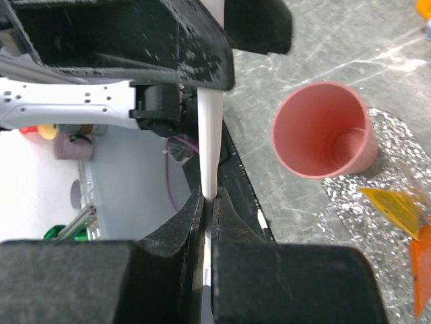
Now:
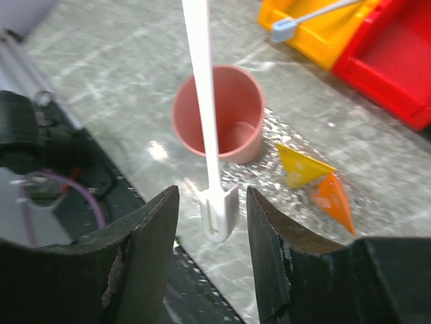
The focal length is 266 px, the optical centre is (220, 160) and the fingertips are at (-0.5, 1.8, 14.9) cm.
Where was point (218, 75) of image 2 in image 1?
[320, 92]
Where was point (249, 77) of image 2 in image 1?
[354, 95]
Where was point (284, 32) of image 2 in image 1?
out of view
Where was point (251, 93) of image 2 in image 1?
[358, 108]
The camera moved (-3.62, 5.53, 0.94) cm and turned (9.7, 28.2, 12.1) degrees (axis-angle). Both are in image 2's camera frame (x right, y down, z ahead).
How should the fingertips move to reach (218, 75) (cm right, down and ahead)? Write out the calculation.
Match in image 1: (320, 92)
Lens distortion: small
With the camera's turn undone = (320, 92) rotated by (-9.7, -28.2, -12.1) degrees = (174, 136)
Disparity in y = 136 - 75 = 61 px
Pixels from centre = 136 - 160 = -24 px
Depth = (focal length * move down - pixels from centre * move ahead) / disparity = (266 * 5.53 - (-24) * 0.94) / 61 = (1470.98 - (-22.56)) / 61 = 1493.54 / 61 = 24.5 cm
Right of the camera = (x - centre x) * depth / focal length = (218 - 220) * 24.5 / 266 = -0.2 cm
Down from the camera = (y - centre y) * depth / focal length = (75 - 160) * 24.5 / 266 = -7.8 cm
From the fingertips = (right, down, depth) - fingertips = (-0.2, -7.8, 24.5) - (-0.5, 1.8, 14.9) = (0.3, -9.6, 9.6) cm
Is that point where the fingertips would close? no
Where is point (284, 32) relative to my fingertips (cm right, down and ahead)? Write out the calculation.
Match in image 1: out of view, so can't triangulate
Estimated depth ≈ 31.9 cm
Right of the camera ≈ 7.8 cm
Down from the camera ≈ -15.5 cm
From the fingertips = (right, down, depth) - fingertips = (7.8, -15.5, 31.9) - (-0.5, 1.8, 14.9) = (8.3, -17.3, 17.0) cm
Is that point where the fingertips would close? no
